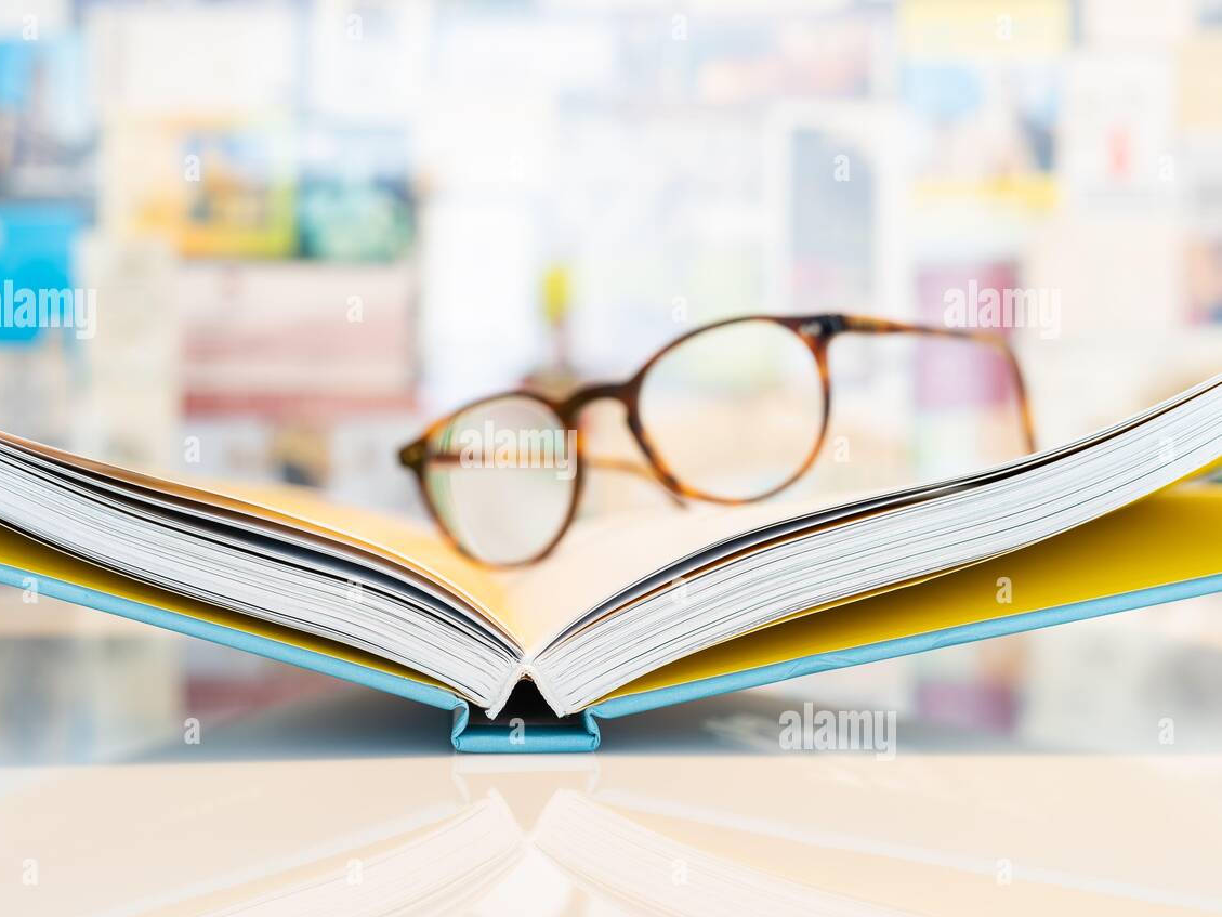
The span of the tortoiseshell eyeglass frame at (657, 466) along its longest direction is 0.150 m.
